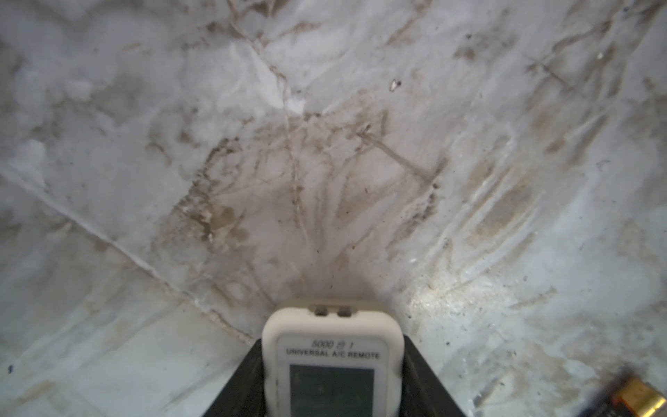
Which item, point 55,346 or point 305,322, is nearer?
point 305,322

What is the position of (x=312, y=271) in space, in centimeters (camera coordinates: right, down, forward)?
(-0.7, 2.1, 10.0)

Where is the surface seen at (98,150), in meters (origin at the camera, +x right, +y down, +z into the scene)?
(-0.097, -0.027, 0.098)

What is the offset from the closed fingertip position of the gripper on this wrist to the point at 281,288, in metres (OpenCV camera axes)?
(-0.020, -0.023, 0.008)

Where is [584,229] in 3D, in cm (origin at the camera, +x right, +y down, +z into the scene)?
(9.7, 0.3, 8.9)

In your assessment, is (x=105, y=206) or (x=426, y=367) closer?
(x=426, y=367)

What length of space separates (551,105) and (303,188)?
94 mm

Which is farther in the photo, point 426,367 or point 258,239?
point 258,239

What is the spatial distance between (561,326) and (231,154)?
0.488 feet

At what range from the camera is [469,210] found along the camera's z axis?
9.1 cm

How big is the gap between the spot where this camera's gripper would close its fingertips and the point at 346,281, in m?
0.028

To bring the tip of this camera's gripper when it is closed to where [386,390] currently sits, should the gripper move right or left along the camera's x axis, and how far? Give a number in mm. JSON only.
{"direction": "right", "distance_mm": 20}

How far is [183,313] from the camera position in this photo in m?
0.108

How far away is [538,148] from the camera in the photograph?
3.36 inches

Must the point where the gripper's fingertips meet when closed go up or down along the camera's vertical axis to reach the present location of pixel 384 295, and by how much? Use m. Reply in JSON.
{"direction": "up", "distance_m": 0.021}

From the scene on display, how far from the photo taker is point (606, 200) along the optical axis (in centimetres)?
8.6

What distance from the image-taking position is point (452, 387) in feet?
0.340

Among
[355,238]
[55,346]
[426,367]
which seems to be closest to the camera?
[426,367]

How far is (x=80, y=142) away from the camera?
3.86 inches

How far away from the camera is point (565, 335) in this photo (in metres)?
0.096

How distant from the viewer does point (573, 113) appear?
8.3 centimetres

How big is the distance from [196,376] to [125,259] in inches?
2.39

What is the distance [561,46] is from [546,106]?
0.059 ft

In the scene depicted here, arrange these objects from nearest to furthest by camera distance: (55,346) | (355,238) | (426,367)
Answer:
(426,367), (355,238), (55,346)

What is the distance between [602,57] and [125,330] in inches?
8.54

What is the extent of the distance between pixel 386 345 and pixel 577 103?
10.3 cm

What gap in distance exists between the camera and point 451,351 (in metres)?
0.101
